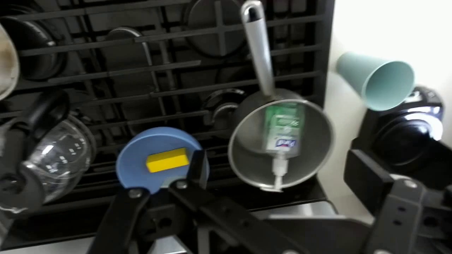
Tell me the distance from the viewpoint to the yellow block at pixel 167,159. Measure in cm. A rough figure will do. 53 cm
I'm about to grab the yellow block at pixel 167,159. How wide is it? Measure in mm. 38 mm
